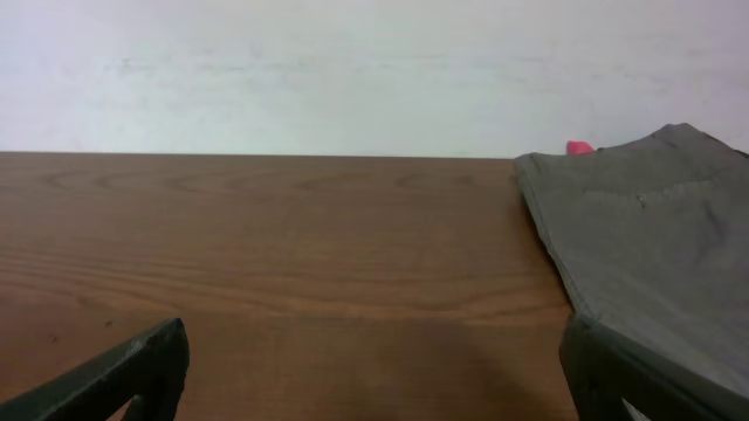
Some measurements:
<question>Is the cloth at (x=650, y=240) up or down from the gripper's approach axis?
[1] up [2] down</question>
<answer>2</answer>
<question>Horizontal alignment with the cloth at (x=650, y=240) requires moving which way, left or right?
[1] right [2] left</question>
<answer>1</answer>
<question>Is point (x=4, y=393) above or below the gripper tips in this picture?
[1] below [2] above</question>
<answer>1</answer>
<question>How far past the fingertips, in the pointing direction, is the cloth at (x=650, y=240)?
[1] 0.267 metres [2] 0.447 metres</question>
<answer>1</answer>
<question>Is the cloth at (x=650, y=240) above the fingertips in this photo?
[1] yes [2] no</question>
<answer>1</answer>
